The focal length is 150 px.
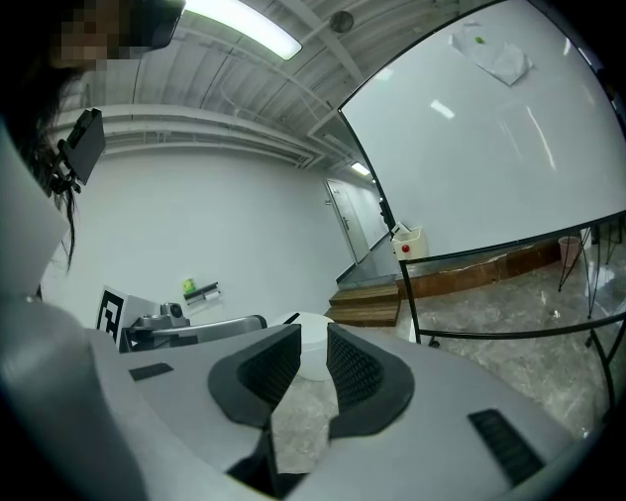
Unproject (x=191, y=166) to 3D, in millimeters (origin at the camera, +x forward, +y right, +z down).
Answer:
(1214, -1281, -886)

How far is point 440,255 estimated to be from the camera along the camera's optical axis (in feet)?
1.772

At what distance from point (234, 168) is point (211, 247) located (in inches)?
41.55

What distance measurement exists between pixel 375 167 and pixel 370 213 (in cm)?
472.0

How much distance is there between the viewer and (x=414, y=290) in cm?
162.0

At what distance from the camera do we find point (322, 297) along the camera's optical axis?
6.988 feet

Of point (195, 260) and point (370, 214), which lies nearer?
point (195, 260)

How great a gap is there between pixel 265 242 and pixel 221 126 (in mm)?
1449

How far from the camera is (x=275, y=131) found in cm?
157.1

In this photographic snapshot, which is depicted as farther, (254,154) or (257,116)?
(254,154)

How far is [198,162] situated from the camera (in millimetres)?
1279

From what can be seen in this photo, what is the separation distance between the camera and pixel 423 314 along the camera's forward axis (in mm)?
1316

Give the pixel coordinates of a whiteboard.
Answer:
(491,146)

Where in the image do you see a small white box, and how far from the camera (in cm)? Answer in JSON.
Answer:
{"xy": [407, 241], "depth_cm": 54.5}

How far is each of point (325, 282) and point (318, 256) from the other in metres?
0.410

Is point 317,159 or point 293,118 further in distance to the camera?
point 317,159

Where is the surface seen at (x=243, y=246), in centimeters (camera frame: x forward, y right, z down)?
(147.6, -72.4, -4.7)

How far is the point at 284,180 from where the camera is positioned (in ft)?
7.305

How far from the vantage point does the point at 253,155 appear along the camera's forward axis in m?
1.884
